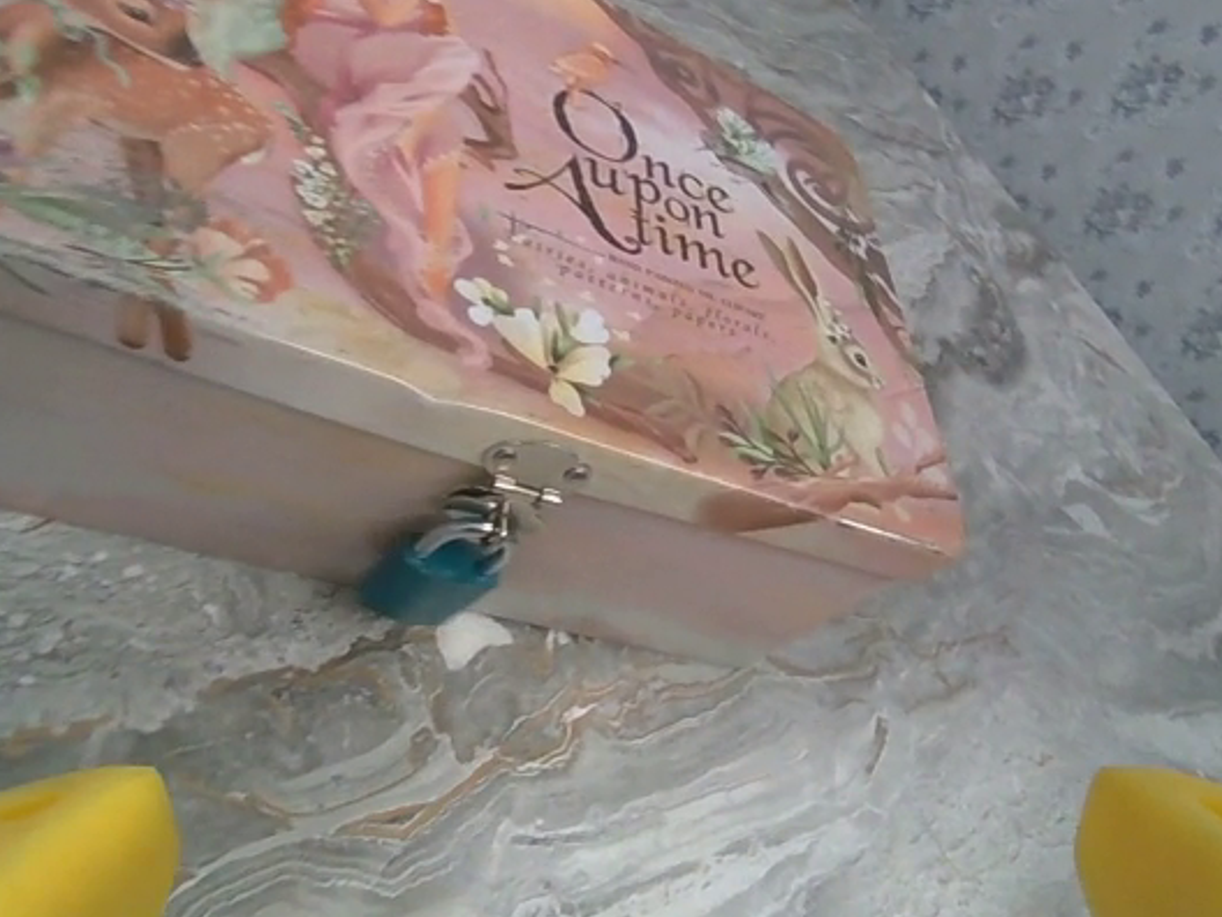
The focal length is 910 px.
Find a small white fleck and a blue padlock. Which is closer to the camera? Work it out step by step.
Small white fleck: at (473, 640), depth ~ 24.4 cm
Blue padlock: at (433, 575), depth ~ 20.7 cm
Comparison: 20.7 < 24.4
Closer to the camera: blue padlock
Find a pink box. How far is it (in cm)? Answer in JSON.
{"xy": [438, 130], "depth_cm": 20.5}
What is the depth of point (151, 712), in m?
0.192
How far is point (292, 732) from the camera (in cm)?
20.6
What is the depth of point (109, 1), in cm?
17.1
